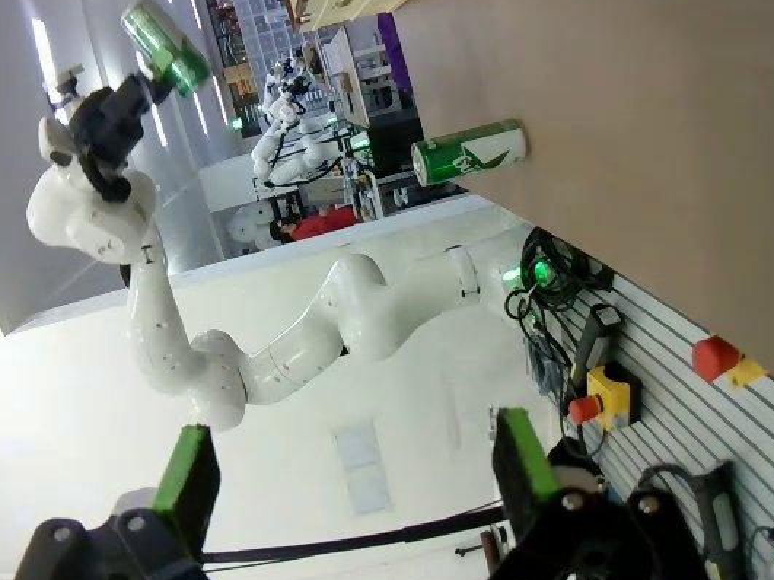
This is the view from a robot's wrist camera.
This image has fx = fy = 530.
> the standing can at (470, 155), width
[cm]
roughly 5.1 cm
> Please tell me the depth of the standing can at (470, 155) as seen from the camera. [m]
roughly 0.574 m
